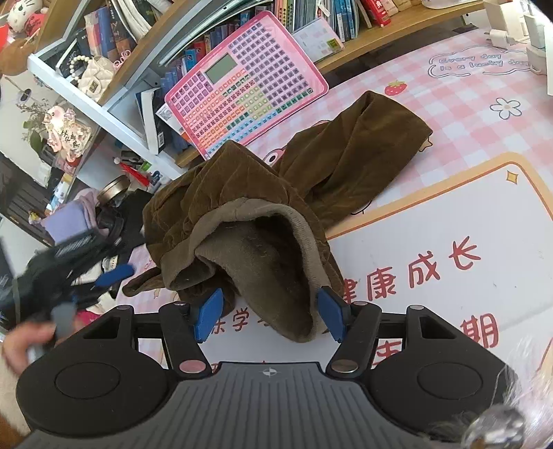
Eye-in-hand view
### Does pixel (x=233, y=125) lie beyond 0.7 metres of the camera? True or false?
False

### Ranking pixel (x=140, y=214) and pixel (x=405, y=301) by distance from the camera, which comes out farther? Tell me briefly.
When pixel (x=140, y=214) and pixel (x=405, y=301) are compared by camera distance, the farther is pixel (x=140, y=214).

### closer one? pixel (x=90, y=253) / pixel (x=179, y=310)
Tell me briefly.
In the comparison between pixel (x=90, y=253) and pixel (x=179, y=310), the closer to the camera is pixel (x=179, y=310).

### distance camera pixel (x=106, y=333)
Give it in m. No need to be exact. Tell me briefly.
In this image, the depth of pixel (x=106, y=333) is roughly 0.07 metres.

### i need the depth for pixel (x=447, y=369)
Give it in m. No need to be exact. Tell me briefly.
The z-distance from the camera to pixel (x=447, y=369) is 0.05 metres.

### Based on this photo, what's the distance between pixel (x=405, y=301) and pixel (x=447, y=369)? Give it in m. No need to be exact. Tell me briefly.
From pixel (x=405, y=301) to pixel (x=447, y=369) it is 0.14 metres.

